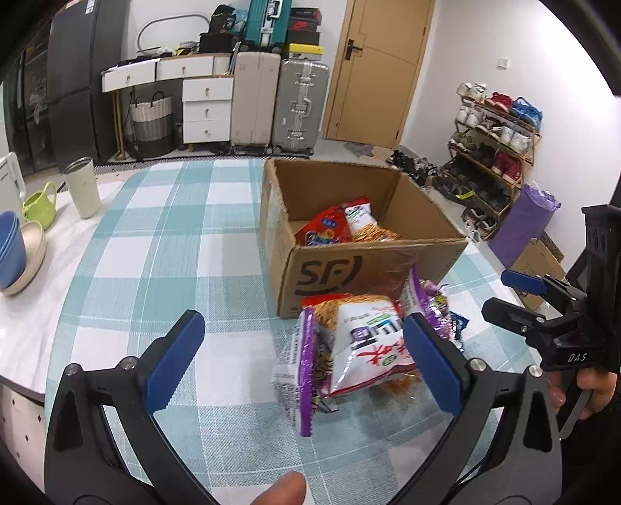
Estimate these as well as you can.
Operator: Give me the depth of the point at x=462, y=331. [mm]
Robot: From where the picture was taken, the point at x=462, y=331 is about 322 mm away.
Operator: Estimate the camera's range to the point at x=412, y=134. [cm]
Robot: The camera sees the point at x=412, y=134 at a depth of 307.6 cm.
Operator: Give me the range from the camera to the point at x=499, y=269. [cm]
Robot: The estimated depth of the point at x=499, y=269 from the camera is 144.5 cm.
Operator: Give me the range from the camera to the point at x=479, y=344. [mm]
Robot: Seen from the camera, the point at x=479, y=344 lies at a depth of 303 mm.
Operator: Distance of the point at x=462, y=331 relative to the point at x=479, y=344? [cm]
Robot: The estimated distance from the point at x=462, y=331 to the point at x=479, y=344 is 4.7 cm.
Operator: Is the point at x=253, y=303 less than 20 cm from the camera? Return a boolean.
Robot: false
